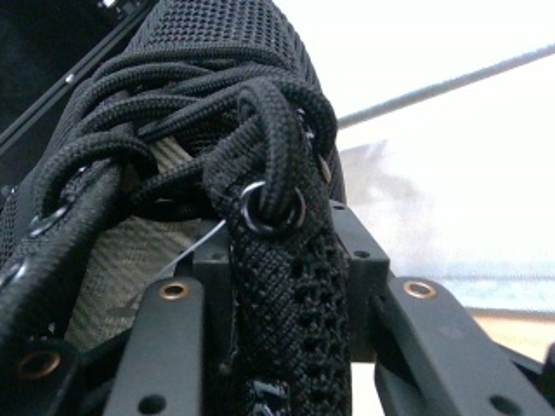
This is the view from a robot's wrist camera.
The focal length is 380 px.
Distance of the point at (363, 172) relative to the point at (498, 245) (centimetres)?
Just about 20.3 cm.

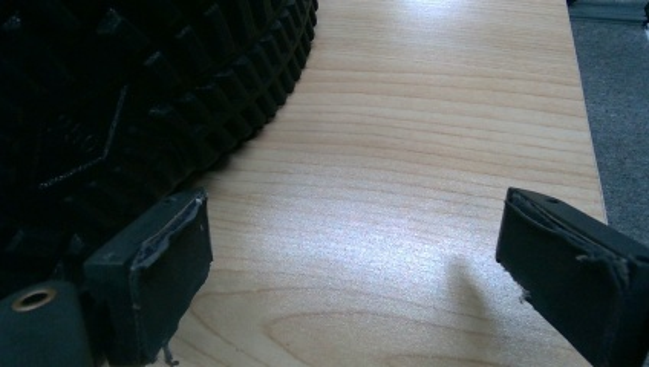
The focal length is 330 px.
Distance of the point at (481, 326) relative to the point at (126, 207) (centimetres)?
Just about 11.3 cm.

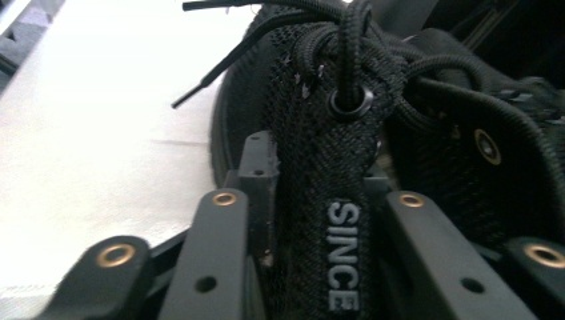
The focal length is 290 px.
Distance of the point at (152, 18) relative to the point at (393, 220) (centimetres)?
Just about 62.3 cm.

